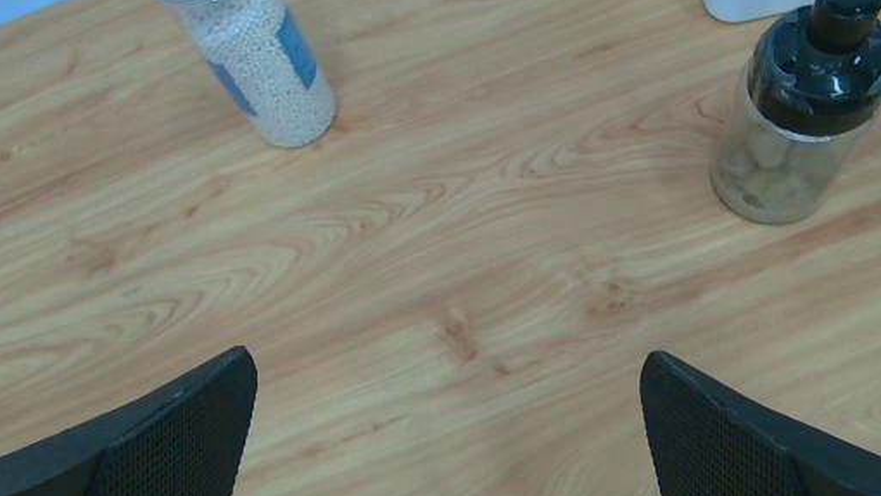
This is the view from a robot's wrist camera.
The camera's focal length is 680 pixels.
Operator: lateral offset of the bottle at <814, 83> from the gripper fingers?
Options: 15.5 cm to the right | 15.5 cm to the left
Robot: 15.5 cm to the right
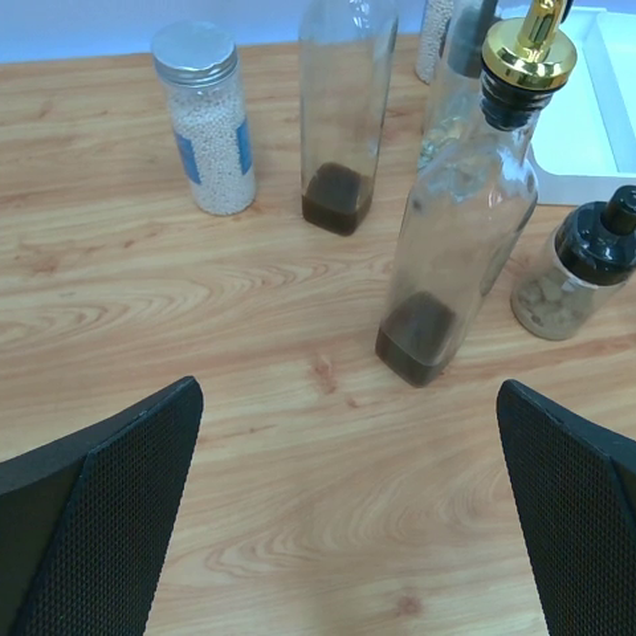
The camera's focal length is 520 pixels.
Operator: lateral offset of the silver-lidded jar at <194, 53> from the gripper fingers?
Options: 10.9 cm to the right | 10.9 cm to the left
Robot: 10.9 cm to the left
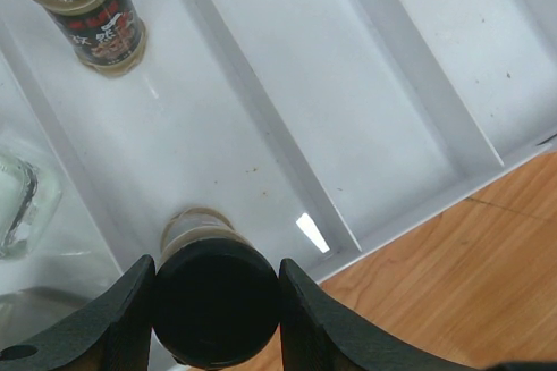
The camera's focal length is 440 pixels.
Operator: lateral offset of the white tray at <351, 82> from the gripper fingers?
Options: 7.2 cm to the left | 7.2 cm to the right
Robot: 7.2 cm to the right
